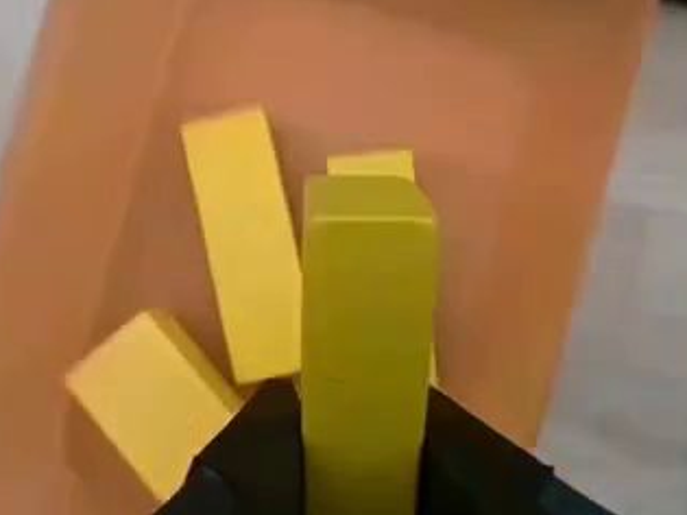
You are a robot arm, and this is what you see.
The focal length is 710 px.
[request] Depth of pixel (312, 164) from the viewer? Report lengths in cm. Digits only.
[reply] 22
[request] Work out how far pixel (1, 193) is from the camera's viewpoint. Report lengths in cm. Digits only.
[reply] 21
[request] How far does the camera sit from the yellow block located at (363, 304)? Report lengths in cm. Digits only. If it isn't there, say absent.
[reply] 7
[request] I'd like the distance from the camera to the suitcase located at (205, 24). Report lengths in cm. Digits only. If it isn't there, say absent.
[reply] absent
